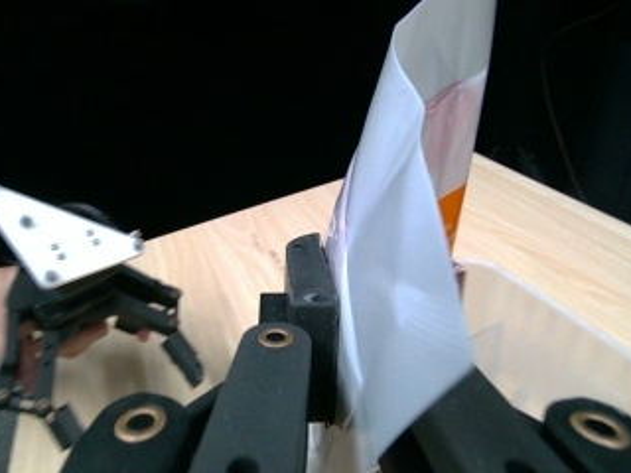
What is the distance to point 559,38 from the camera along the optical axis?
1297mm

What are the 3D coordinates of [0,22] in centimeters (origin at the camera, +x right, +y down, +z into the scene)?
(-50.3, -34.3, 64.1)

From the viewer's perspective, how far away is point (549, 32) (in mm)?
1305

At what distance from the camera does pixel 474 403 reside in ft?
0.192

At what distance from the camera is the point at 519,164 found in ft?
5.034

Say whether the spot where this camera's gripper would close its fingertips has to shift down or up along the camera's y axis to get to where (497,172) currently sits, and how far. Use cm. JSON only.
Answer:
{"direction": "up", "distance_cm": 9.1}

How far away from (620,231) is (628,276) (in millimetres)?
76

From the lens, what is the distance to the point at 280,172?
97.8cm

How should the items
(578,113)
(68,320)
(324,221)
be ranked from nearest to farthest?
(68,320) → (324,221) → (578,113)

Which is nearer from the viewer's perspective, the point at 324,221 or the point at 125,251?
the point at 125,251

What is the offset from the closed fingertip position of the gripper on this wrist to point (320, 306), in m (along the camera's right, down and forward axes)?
(0.002, 0.006, -0.034)

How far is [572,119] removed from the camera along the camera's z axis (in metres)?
1.369

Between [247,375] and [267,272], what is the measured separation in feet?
1.308

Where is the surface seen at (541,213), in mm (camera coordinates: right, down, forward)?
(252, -25, 501)

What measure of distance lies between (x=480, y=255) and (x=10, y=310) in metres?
0.409

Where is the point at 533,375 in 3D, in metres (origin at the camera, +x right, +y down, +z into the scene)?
(0.141, 0.091, 0.291)

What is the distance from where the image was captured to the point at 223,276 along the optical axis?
46.1 centimetres

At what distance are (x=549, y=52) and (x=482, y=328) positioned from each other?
1321 millimetres

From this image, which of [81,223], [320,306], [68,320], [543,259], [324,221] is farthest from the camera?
[324,221]

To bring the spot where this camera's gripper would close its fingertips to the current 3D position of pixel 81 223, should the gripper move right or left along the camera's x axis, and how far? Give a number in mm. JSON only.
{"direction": "left", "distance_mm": 135}

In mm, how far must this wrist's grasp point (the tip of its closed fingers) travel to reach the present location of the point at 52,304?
221

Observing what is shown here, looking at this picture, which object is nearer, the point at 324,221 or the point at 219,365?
the point at 219,365

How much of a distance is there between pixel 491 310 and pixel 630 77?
1.259 m

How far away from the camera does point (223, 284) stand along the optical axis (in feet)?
1.472

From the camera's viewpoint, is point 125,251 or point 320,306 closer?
point 320,306

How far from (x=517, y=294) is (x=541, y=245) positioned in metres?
0.201

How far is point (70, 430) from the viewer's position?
9.24 inches
